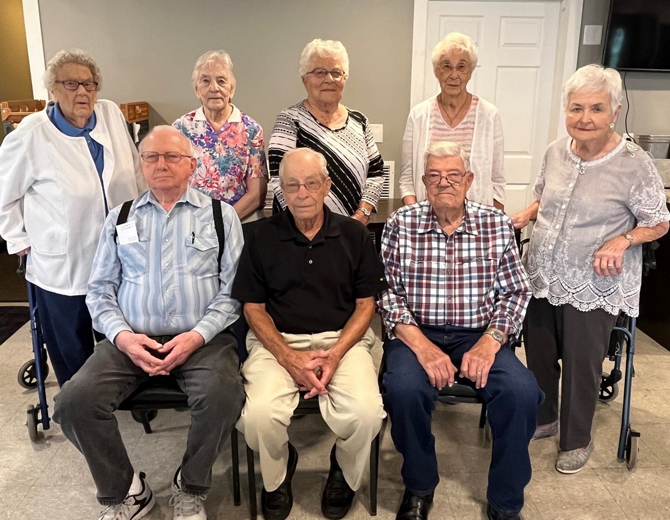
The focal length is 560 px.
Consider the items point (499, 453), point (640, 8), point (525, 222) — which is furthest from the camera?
point (640, 8)

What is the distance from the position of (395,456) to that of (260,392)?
2.47 ft

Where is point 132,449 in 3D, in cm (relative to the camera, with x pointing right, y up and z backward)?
(-84, -79, -233)

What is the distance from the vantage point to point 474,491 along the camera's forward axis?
81.0 inches

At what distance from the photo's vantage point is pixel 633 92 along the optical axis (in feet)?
13.5

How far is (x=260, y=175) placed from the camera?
2398 mm

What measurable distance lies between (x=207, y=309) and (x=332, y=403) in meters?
0.56

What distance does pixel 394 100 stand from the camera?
4.05m

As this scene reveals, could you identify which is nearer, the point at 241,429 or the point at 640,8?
the point at 241,429

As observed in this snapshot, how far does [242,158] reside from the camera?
2.35 m

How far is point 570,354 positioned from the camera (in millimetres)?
2115

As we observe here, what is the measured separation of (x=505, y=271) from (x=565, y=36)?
2.75m

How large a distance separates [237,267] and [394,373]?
2.21 feet

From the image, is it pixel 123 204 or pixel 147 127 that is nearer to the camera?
pixel 123 204

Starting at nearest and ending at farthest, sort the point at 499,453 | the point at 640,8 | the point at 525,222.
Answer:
the point at 499,453
the point at 525,222
the point at 640,8

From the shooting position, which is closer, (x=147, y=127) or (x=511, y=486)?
(x=511, y=486)

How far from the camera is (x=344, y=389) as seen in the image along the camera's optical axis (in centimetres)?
182

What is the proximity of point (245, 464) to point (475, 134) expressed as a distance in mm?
1684

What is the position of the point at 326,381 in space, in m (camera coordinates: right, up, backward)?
(-0.03, -0.40, -1.85)

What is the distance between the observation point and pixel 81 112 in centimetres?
209

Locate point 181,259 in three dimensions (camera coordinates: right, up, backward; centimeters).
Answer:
(-54, 0, -196)

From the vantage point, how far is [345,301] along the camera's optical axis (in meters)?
2.01

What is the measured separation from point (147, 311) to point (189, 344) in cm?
20
